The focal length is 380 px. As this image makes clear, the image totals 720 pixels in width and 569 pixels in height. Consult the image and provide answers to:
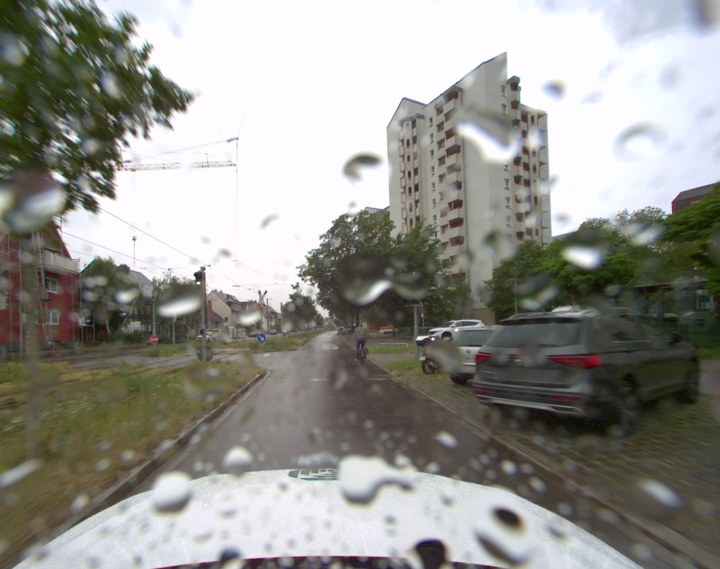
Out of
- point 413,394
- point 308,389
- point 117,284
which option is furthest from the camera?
point 117,284

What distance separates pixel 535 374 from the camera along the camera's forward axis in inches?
208

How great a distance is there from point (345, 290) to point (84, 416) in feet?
127

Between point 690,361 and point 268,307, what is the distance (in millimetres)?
22050

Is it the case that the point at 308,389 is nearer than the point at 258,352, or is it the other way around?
the point at 308,389

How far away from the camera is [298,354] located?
69.8 ft

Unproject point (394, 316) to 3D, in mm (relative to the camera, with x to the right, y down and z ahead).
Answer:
(4171, 4321, 50804)

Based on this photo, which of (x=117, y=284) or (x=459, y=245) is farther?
(x=459, y=245)

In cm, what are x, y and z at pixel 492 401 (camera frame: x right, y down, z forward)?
(186, 166, 558)

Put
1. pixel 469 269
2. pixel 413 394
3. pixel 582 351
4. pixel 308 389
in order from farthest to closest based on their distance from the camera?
1. pixel 469 269
2. pixel 308 389
3. pixel 413 394
4. pixel 582 351

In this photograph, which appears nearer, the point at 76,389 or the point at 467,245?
the point at 76,389

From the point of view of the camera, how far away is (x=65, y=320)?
30617mm

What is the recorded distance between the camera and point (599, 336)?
5.36m

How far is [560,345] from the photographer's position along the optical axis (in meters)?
5.23

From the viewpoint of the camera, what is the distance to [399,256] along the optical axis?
1617 inches

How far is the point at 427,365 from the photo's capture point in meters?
11.9

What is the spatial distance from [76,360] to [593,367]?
112ft

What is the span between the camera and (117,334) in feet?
117

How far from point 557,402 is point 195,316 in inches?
2160

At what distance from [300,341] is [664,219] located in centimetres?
2655

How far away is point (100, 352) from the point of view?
30.9m

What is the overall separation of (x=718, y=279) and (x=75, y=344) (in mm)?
41631

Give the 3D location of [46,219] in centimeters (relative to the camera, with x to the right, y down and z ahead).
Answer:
(-341, -70, 384)
